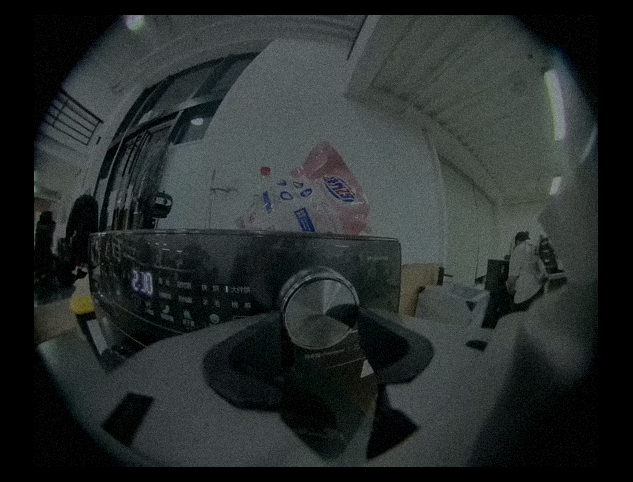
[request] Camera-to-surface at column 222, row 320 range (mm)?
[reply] 92 mm
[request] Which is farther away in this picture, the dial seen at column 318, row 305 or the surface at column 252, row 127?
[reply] The surface at column 252, row 127
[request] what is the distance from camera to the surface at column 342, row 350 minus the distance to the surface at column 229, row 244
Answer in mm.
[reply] 21 mm
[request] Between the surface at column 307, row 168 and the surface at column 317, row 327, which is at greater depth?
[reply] The surface at column 307, row 168
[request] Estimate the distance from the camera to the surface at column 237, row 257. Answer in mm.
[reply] 91 mm
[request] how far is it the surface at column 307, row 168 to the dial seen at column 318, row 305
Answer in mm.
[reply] 242 mm
